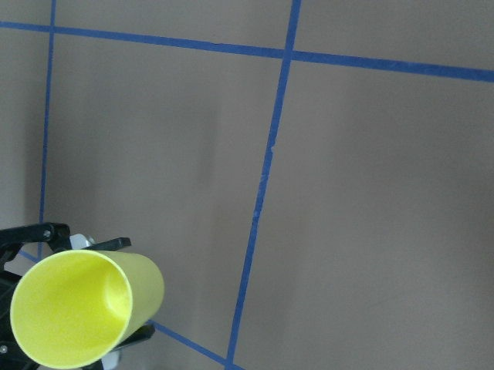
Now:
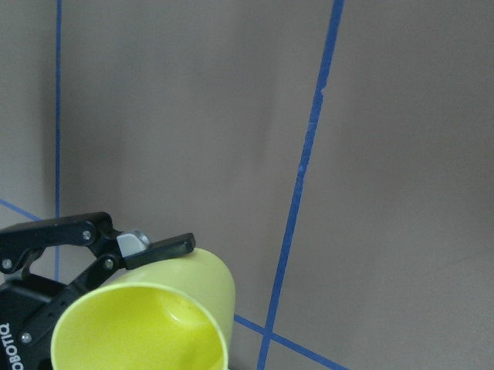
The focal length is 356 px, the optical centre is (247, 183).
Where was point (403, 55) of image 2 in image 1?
[336, 122]
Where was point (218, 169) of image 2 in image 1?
[185, 212]
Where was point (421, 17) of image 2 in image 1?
[349, 92]
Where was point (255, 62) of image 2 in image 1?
[216, 121]
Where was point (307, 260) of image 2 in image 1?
[262, 297]
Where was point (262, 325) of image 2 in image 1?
[224, 356]
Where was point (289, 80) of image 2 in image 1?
[245, 138]
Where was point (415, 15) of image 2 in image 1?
[344, 91]
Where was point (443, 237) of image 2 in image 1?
[373, 279]
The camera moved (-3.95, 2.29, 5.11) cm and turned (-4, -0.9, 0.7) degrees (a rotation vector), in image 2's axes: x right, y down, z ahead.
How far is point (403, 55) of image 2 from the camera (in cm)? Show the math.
In image 1: (336, 122)
Lens distortion: small
Corrected for the turn = (336, 122) rotated by (4, 0.9, -0.7) degrees = (342, 95)
Parallax in x = 342 - 403 = -61 px
Pixels from centre = 342 - 247 = 95 px
Depth = (focal length * move right - pixels from centre * move ahead) / parallax = (356 * (-3.95) - 95 * 5.11) / (-61) = (-1406.2 - 485.45) / (-61) = -1891.65 / (-61) = 31.0 cm
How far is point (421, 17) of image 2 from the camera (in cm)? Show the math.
In image 1: (349, 92)
Lens distortion: small
Corrected for the turn = (349, 92) rotated by (4, 0.9, -0.7) degrees = (356, 63)
Parallax in x = 356 - 421 = -65 px
Pixels from centre = 356 - 247 = 109 px
Depth = (focal length * move right - pixels from centre * move ahead) / parallax = (356 * (-3.95) - 109 * 5.11) / (-65) = (-1406.2 - 556.99) / (-65) = -1963.19 / (-65) = 30.2 cm
